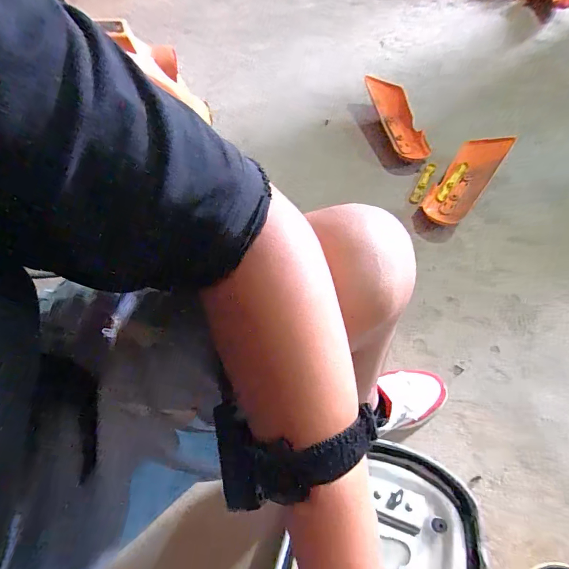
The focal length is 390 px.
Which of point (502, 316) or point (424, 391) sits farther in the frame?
point (502, 316)

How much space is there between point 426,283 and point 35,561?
0.781 m

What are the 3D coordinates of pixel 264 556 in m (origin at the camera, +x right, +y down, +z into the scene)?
(-0.032, 0.431, 0.614)

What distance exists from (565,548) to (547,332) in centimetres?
38.8

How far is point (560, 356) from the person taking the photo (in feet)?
2.558

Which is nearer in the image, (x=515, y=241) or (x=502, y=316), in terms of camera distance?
(x=502, y=316)

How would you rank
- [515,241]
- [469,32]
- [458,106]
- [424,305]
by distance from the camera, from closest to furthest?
[424,305], [515,241], [458,106], [469,32]

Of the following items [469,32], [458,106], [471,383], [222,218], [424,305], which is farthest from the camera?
[469,32]

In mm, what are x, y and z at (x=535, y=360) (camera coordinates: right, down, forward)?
(507, 153, 780)

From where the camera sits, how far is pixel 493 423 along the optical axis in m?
0.720

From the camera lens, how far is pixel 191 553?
629 millimetres

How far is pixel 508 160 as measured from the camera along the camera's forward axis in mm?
990

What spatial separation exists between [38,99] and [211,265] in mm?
114

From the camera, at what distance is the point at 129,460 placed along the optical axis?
1.050 ft

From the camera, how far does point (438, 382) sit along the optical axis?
0.707 metres

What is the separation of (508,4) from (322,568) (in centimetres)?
192.8

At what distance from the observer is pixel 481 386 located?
2.457ft

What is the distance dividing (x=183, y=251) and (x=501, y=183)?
987 mm

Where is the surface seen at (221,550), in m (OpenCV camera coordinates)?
(-0.102, 0.431, 0.626)

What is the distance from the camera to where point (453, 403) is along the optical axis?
2.410 feet

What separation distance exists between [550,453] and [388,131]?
855 mm

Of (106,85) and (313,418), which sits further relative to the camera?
(313,418)

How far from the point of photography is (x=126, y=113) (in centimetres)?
17.4
